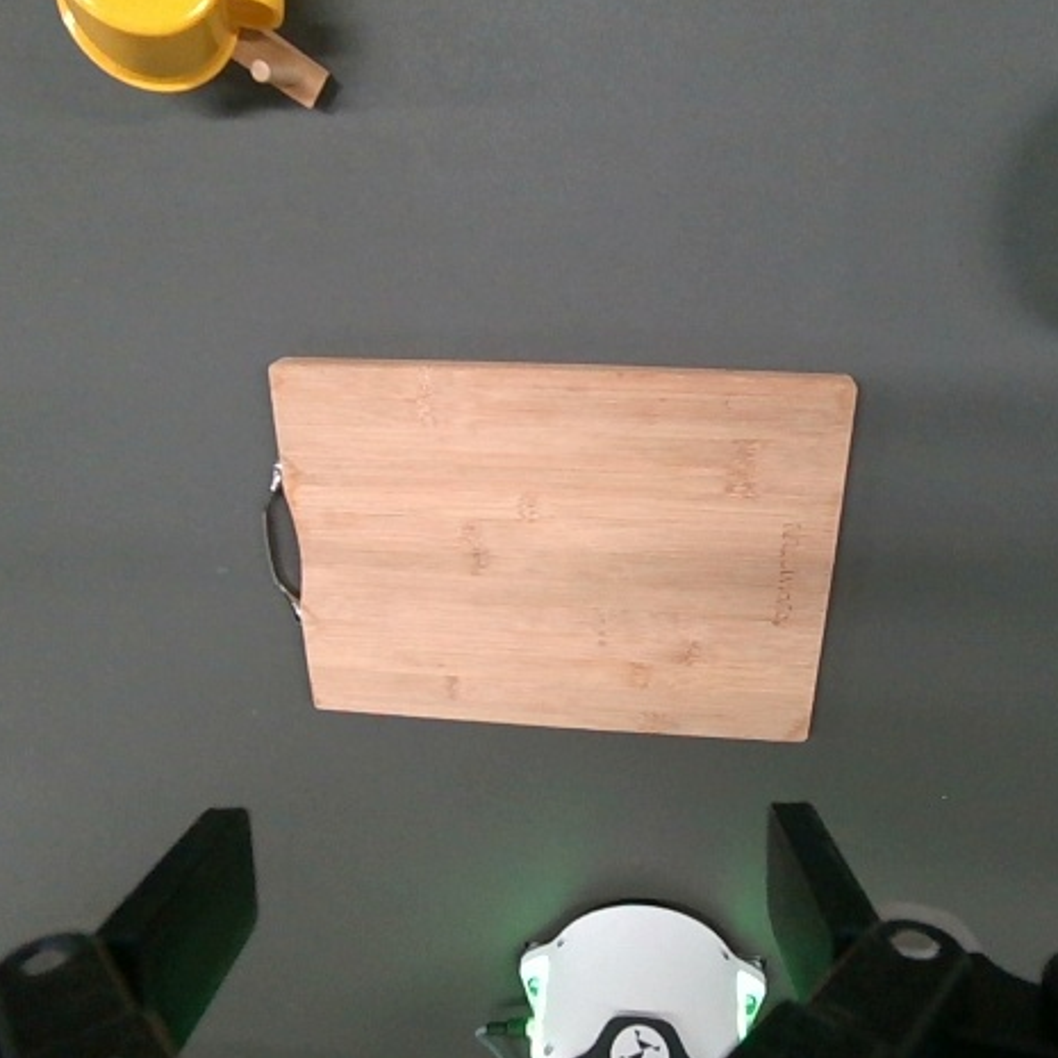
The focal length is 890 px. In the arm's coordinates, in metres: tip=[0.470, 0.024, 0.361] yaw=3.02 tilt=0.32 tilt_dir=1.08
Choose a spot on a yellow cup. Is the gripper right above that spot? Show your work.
Yellow cup: pixel (160, 30)
Going straight down, the gripper lands at: (622, 401)
Gap right in the image ≈ -0.186 m
Gap up in the image ≈ 0.178 m
Image right, in the arm's axes = (cos(yaw), sin(yaw)) = (cos(3.02), sin(3.02)) = (-0.993, 0.121)
Image up, in the arm's axes = (-sin(yaw), cos(yaw)) = (-0.121, -0.993)
Move = gap right * image right + gap up * image up = -0.186 * (-0.993, 0.121) + 0.178 * (-0.121, -0.993) = (0.163, -0.199) m
Target = tip + move = (0.470, 0.024) + (0.163, -0.199) = (0.633, -0.175) m
Distance to move = sqrt(0.163^2 + (-0.199)^2) = 0.257 m
Lined up (within 0.02 m)? 0.257 >= 0.02, so no
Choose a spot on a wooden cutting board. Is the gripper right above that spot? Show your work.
Wooden cutting board: pixel (558, 547)
Going straight down, the gripper lands at: (622, 401)
Gap right in the image ≈ -0.038 m
Gap up in the image ≈ -0.090 m
Image right, in the arm's axes = (cos(yaw), sin(yaw)) = (cos(3.02), sin(3.02)) = (-0.993, 0.121)
Image up, in the arm's axes = (-sin(yaw), cos(yaw)) = (-0.121, -0.993)
Move = gap right * image right + gap up * image up = -0.038 * (-0.993, 0.121) + (-0.090) * (-0.121, -0.993) = (0.049, 0.085) m
Target = tip + move = (0.470, 0.024) + (0.049, 0.085) = (0.519, 0.109) m
Distance to move = sqrt(0.049^2 + 0.085^2) = 0.098 m
Lined up (within 0.02 m)? 0.098 >= 0.02, so no
